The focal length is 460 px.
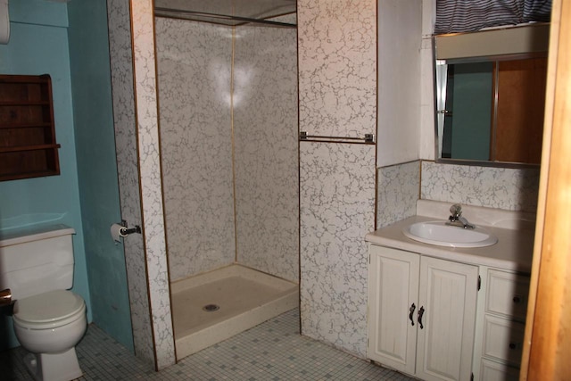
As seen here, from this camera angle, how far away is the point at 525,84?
95.7 inches

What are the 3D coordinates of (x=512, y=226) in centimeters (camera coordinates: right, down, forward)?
(126, 20, 257)

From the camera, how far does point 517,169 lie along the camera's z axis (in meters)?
2.54

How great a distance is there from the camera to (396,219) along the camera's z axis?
9.07ft

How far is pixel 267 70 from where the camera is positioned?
11.9 ft

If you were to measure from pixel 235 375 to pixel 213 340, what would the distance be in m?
0.40

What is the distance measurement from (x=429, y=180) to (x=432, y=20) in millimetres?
951

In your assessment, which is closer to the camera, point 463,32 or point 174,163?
point 463,32

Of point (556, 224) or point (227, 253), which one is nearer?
point (556, 224)

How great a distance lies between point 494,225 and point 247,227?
2053mm

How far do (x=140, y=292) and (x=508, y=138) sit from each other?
224 cm

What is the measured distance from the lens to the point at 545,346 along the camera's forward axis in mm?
742

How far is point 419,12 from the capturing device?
8.94 feet

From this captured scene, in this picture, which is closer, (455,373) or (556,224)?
(556,224)

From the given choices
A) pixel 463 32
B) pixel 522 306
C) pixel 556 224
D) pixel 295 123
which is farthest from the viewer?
pixel 295 123

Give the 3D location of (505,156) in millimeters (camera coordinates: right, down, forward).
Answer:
(1212, -187, 2549)

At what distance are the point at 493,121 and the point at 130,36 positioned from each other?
2.01m

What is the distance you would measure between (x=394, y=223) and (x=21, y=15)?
8.44ft

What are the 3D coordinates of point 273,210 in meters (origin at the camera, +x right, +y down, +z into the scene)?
(-0.10, 0.16, 3.76)

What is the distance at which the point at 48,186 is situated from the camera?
3.02 meters

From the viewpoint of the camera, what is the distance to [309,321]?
9.86 ft

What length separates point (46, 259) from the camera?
2.84 m

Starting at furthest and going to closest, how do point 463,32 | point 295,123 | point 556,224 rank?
point 295,123 > point 463,32 > point 556,224
